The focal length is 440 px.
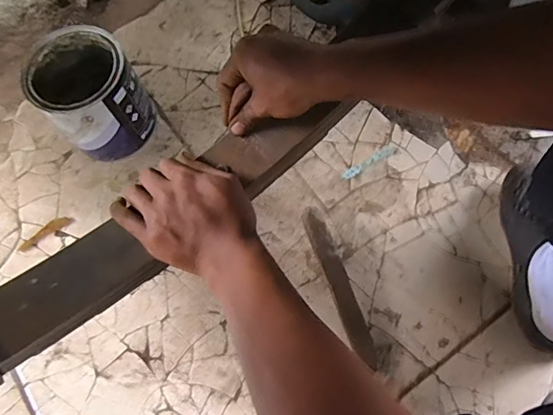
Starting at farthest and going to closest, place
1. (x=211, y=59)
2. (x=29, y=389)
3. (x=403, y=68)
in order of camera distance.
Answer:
1. (x=211, y=59)
2. (x=29, y=389)
3. (x=403, y=68)

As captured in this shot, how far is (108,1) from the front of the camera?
83.1 centimetres

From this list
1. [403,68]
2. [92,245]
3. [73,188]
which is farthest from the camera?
[73,188]

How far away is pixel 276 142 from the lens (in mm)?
461

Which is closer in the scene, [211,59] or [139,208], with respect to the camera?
[139,208]

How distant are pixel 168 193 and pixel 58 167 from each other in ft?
1.389

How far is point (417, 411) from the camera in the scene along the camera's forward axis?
581 mm

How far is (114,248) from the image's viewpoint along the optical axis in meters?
0.415

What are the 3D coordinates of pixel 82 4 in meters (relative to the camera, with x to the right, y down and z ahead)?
(-0.369, -0.385, 0.834)

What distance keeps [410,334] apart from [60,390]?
499 millimetres

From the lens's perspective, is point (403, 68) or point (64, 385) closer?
point (403, 68)

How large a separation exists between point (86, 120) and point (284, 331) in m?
0.474

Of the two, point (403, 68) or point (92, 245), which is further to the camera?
point (92, 245)

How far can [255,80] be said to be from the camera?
0.397 m

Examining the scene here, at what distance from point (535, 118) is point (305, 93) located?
176 millimetres

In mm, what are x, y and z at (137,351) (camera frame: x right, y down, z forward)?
(-201, 209, 637)

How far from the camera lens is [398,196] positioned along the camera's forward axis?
691 millimetres

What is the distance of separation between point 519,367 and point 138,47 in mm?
794

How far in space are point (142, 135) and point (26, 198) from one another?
0.215m

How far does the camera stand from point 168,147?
732mm

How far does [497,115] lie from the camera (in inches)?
12.93

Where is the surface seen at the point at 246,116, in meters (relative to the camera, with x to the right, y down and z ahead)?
(-0.030, -0.092, 0.446)

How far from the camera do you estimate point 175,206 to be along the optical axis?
0.398 metres
